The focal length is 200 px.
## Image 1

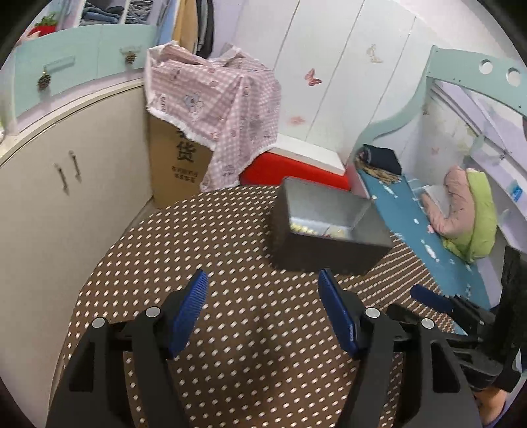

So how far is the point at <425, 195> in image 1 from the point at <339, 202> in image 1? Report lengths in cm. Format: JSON {"value_cm": 149.4}
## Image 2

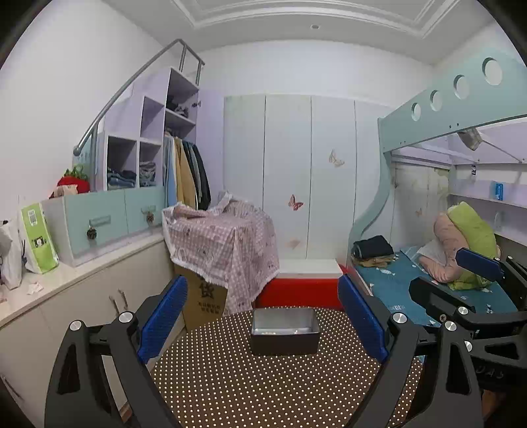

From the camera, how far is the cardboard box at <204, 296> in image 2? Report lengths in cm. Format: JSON {"value_cm": 117.9}
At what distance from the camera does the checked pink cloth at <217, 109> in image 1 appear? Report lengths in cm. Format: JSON {"value_cm": 67.7}
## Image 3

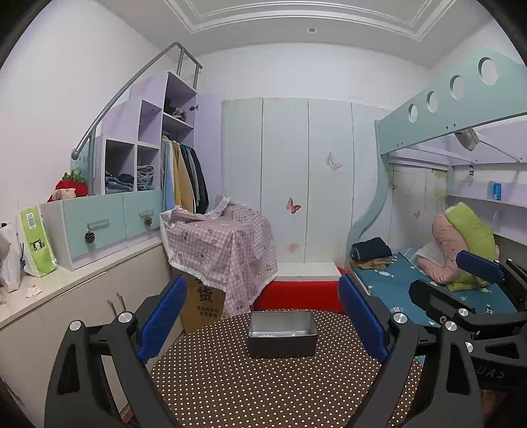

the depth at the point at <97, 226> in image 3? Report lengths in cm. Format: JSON {"value_cm": 70.8}
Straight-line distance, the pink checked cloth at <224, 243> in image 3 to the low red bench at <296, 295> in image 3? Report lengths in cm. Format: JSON {"value_cm": 78.4}
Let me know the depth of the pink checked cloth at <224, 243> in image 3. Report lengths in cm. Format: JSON {"value_cm": 103.7}
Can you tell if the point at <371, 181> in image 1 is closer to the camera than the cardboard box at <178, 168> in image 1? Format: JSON {"value": false}
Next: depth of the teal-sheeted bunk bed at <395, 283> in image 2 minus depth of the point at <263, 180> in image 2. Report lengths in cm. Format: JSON {"value_cm": -60.8}
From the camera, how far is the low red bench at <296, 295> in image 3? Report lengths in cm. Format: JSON {"value_cm": 148.7}
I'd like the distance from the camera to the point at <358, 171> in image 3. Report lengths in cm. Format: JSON {"value_cm": 162.4}
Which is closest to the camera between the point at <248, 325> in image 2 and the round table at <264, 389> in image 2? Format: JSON {"value": "round table at <264, 389> in image 2"}
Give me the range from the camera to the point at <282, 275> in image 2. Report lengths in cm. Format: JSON {"value_cm": 154.0}
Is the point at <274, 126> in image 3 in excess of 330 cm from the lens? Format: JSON {"value": false}
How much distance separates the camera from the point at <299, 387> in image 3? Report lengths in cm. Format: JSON {"value_cm": 28.5}
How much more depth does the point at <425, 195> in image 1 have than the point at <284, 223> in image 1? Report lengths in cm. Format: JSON {"value_cm": 99.1}
